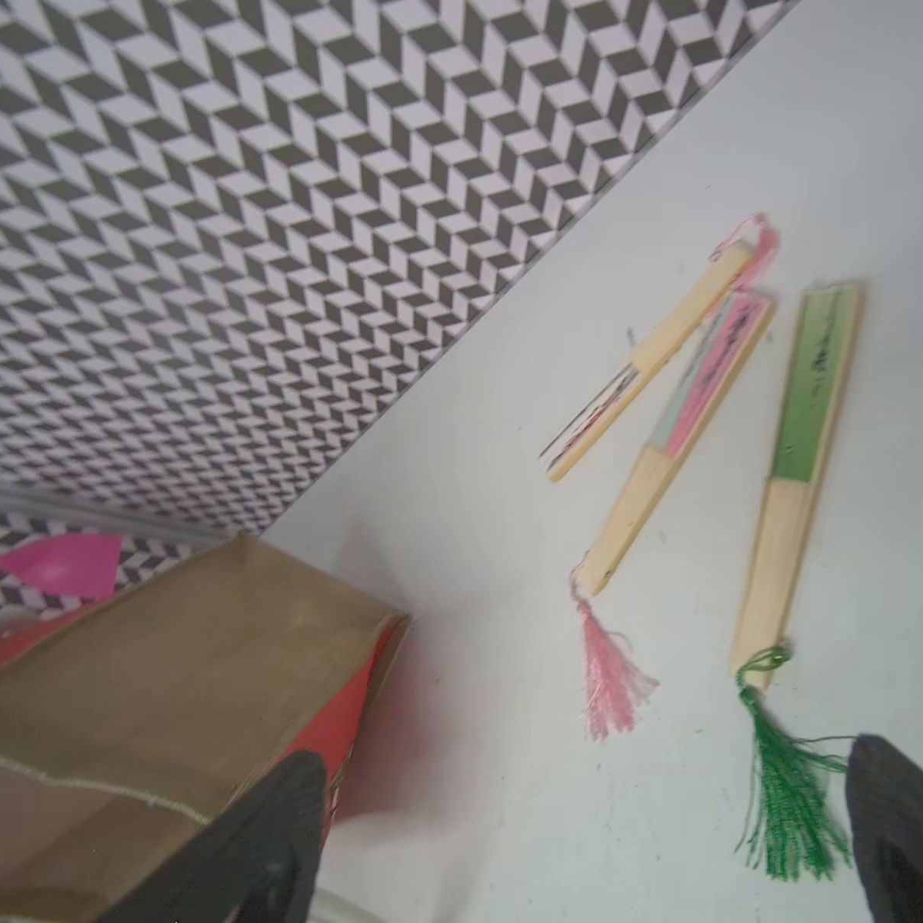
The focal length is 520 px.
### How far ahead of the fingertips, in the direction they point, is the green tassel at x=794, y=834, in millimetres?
79 millimetres

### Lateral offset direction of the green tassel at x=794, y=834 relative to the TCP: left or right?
right

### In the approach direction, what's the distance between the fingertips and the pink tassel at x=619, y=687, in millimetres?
163 millimetres

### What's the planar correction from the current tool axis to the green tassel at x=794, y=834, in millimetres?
121 millimetres right and 155 millimetres down

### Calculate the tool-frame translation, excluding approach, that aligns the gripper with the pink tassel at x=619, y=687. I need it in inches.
2.2 inches right and 6.4 inches down

